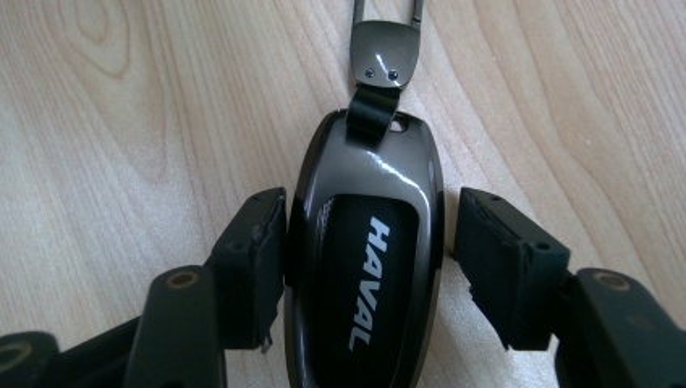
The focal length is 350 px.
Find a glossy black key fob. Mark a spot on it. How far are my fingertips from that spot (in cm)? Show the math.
Where the fingertips would meet: pixel (370, 214), depth ≈ 11.2 cm
Glossy black key fob: pixel (364, 233), depth ≈ 8.0 cm
Ahead = object depth - fingertip depth = 8.0 - 11.2 = -3.2 cm
Right of the fingertips ≈ -0.4 cm
Down from the fingertips ≈ 0.3 cm
Distance = √(ahead² + right² + down²) = √((-3.2)² + (-0.4)² + 0.3²) = 3.2 cm
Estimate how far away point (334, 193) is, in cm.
8.0
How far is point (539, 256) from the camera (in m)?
0.065
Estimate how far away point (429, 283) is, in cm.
8.0
